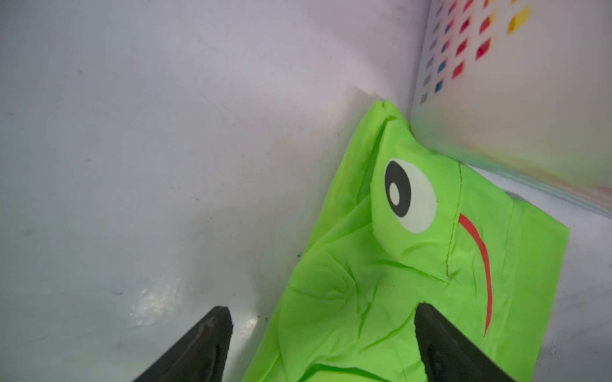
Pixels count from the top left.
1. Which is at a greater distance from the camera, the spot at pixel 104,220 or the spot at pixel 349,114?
the spot at pixel 349,114
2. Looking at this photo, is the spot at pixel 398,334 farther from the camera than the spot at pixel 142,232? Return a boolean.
true
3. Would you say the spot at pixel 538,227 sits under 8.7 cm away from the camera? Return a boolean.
false
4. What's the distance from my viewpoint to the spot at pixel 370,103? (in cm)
~13.5 cm
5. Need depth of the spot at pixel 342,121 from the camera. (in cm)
~13.0 cm
